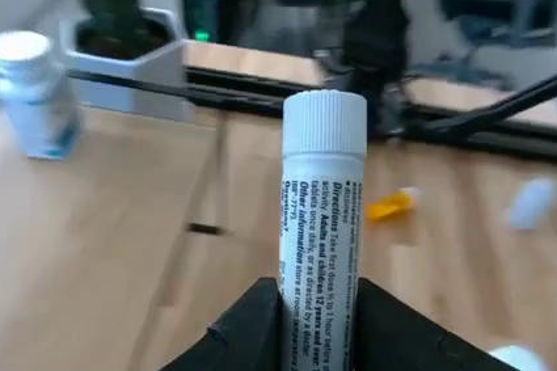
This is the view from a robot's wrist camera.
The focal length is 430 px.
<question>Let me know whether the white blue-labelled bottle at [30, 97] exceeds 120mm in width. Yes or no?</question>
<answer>No</answer>
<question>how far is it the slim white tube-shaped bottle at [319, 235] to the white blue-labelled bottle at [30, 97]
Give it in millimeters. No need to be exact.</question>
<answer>289</answer>
